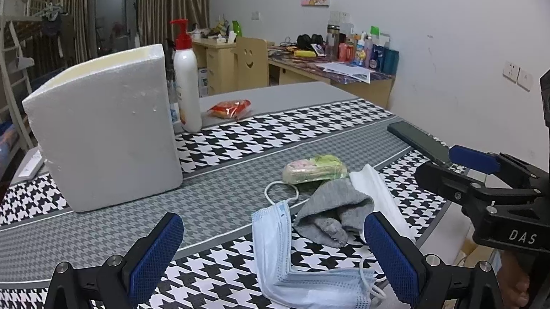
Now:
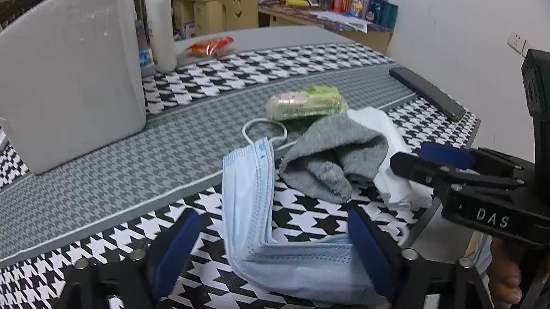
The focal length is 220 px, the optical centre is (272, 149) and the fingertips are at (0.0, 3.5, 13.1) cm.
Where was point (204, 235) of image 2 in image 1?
[239, 270]
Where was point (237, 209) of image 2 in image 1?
[266, 252]
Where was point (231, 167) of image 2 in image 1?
[259, 222]
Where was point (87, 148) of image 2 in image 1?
[130, 197]
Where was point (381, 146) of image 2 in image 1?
[369, 205]
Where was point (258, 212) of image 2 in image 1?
[282, 254]
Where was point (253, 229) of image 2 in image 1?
[279, 265]
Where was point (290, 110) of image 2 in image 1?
[302, 177]
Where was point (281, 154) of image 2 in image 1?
[294, 211]
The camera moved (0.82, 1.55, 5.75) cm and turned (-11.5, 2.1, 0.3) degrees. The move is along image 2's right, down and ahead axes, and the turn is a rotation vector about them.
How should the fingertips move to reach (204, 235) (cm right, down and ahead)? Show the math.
In image 1: (239, 270)
Lens distortion: large, but it has little effect on this depth
Without the rotation = (239, 270) rotated by (11.5, -2.1, -0.3) degrees = (234, 218)
Disparity in x = 234 - 204 = 30 px
Pixels from centre = 234 - 272 = -38 px
Depth = (focal length * move right - pixels from centre * move ahead) / disparity = (220 * 0.82 - (-38) * 5.75) / 30 = (180.4 - (-218.5)) / 30 = 398.9 / 30 = 13.3 cm
Right of the camera ~ -4.5 cm
Down from the camera ~ 5.7 cm
Offset = (right, down, depth) - fingertips = (-4.5, 5.7, 13.3) - (0.0, 3.5, 13.1) = (-4.5, 2.2, 0.2) cm
Between the fingers? no
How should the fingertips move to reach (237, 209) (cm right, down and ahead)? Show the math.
In image 1: (266, 252)
Lens distortion: small
Without the rotation = (266, 252) rotated by (11.5, -2.1, -0.3) degrees = (259, 202)
Disparity in x = 259 - 237 = 22 px
Pixels from centre = 259 - 272 = -13 px
Depth = (focal length * move right - pixels from centre * move ahead) / disparity = (220 * 0.82 - (-13) * 5.75) / 22 = (180.4 - (-74.75)) / 22 = 255.15 / 22 = 11.6 cm
Right of the camera = (x - centre x) * depth / focal length = (237 - 272) * 11.6 / 220 = -1.8 cm
Down from the camera = (y - centre y) * depth / focal length = (209 - 149) * 11.6 / 220 = 3.2 cm
Offset = (right, down, depth) - fingertips = (-1.8, 3.2, 11.6) - (0.0, 3.5, 13.1) = (-1.8, -0.3, -1.5) cm
Between the fingers? yes
